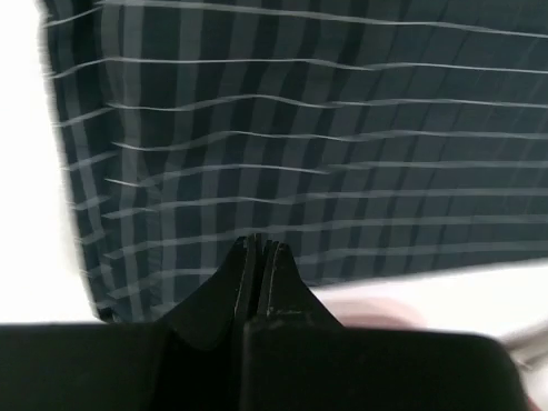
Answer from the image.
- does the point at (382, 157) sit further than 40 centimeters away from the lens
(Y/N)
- N
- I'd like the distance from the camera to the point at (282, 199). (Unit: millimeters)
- 202 millimeters
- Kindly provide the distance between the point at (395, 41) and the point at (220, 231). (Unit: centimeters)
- 11.0 centimeters
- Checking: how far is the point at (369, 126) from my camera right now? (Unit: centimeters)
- 19.1 centimeters
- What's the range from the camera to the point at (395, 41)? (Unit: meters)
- 0.170 meters
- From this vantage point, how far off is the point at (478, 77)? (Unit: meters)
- 0.193 meters
